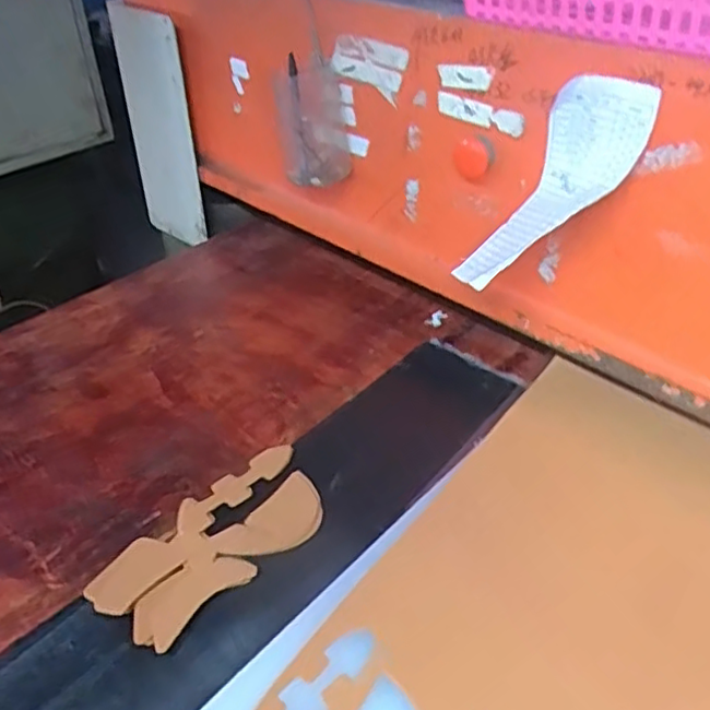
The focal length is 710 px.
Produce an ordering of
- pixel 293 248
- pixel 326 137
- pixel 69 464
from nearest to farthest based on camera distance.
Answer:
pixel 69 464 < pixel 326 137 < pixel 293 248

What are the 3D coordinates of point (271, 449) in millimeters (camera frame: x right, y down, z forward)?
(-80, 90, 679)

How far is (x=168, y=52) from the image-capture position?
3.096 feet

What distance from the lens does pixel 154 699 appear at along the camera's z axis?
49.7 cm

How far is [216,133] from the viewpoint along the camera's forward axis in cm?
98.6

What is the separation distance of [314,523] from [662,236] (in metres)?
0.370

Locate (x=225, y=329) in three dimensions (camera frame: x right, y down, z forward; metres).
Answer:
(-0.157, -0.031, 0.863)

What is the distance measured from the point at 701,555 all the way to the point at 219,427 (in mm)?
450

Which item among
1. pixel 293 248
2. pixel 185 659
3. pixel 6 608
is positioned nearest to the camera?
pixel 185 659

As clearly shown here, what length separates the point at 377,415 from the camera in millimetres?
711

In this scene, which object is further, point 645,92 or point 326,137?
point 326,137

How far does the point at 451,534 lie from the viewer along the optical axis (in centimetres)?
56.4

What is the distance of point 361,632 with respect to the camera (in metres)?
0.505

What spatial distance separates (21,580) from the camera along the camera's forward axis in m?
0.591

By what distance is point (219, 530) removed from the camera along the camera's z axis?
0.609 m

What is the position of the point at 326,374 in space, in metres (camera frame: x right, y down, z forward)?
(-0.032, 0.021, 0.779)

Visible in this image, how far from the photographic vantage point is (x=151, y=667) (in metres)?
0.514

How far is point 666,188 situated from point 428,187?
255mm

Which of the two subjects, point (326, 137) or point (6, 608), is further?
point (326, 137)

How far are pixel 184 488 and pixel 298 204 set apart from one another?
372 millimetres

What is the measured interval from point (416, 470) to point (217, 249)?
52.0 centimetres

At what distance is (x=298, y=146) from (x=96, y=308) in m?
0.345

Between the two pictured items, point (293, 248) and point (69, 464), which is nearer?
point (69, 464)
